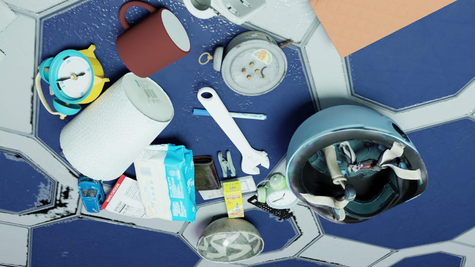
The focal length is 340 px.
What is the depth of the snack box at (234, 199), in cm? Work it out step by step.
Edge pixels: (231, 181), (235, 218)
Real span ~ 8.9 cm
Span in pixels = sqrt((235 - 231)**2 + (218 - 181)**2) = 37 px
Depth = focal length * real span / span in pixels = 340 * 8.9 / 37 = 81.8 cm
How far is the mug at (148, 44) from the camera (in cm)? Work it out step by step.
Edge pixels: (143, 1), (143, 77)
Real span ~ 11.3 cm
Span in pixels = 77 - 1 = 76 px
Depth = focal length * real span / span in pixels = 340 * 11.3 / 76 = 50.6 cm
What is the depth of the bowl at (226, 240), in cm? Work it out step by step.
Edge pixels: (197, 243), (264, 243)
Real span ~ 18.0 cm
Span in pixels = 264 - 197 = 67 px
Depth = focal length * real span / span in pixels = 340 * 18.0 / 67 = 91.3 cm
